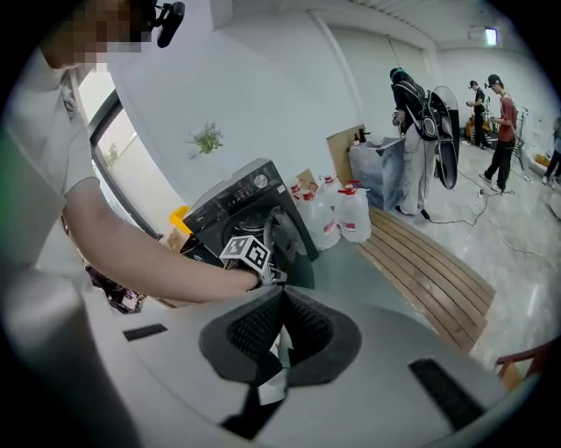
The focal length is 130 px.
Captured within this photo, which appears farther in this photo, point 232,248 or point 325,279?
point 325,279

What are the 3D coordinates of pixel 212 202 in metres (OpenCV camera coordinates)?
(-0.356, -0.113, 0.610)

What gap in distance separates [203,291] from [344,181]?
1.805 meters

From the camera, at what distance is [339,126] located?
49.33 inches

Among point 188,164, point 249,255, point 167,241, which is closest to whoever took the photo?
point 249,255

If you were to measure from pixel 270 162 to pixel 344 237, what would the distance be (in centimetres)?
87.4

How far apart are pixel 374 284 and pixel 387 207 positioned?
106.0 cm

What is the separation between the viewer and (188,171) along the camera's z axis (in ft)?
3.525

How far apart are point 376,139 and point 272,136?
4.044ft

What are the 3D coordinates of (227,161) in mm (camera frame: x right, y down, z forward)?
(-542, -613, 1147)

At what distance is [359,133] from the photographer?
127.8 cm

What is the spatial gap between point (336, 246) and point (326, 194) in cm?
44.0

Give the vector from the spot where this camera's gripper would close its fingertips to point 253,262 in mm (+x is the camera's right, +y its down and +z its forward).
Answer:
(-55, 23, 157)

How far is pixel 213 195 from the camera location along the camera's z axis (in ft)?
2.078

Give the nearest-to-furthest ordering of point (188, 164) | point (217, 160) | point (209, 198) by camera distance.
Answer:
point (209, 198)
point (217, 160)
point (188, 164)

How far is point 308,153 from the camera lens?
132.1 cm

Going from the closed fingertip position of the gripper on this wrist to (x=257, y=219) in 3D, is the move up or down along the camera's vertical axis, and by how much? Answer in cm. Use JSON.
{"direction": "up", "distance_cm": 8.6}

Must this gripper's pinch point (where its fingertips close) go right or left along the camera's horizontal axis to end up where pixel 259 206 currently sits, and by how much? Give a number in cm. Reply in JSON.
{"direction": "left", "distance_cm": 12.5}

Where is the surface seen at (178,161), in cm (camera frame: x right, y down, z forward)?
(-100.9, -61.1, 100.0)

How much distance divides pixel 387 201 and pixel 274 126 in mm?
1466

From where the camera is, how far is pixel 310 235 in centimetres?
98.5

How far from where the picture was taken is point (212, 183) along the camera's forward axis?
3.926ft

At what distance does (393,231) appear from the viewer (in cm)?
106.5

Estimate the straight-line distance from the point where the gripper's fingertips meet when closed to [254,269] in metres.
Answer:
0.170

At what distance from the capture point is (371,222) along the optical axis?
49.23 inches

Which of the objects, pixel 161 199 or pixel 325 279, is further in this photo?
pixel 161 199
